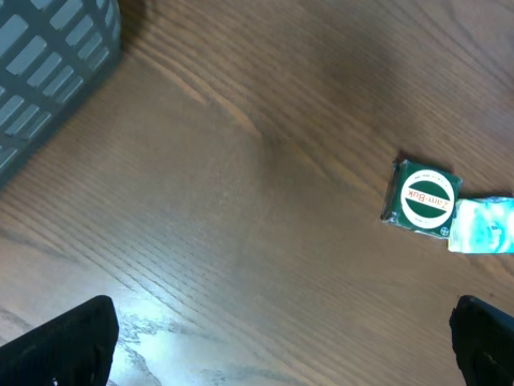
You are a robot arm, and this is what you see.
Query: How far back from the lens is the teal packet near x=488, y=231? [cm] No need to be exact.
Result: Depth: 33 cm.
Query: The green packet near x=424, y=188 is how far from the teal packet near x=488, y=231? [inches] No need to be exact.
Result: Just about 3 in.
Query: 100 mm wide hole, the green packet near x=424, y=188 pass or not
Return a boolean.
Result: true
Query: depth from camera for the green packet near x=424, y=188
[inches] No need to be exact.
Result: That's 13 in.
